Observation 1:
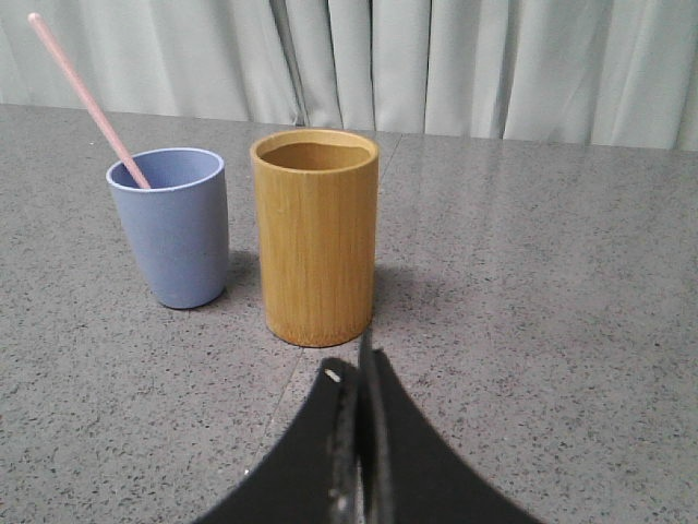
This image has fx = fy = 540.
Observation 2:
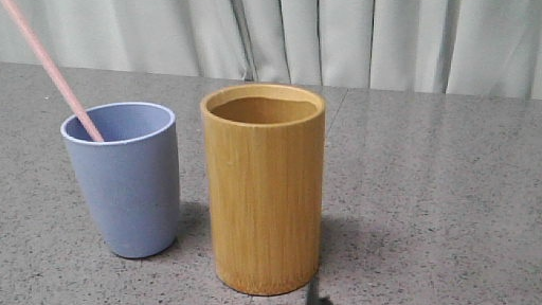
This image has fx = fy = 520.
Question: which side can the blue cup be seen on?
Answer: Left

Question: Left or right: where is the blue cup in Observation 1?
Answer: Left

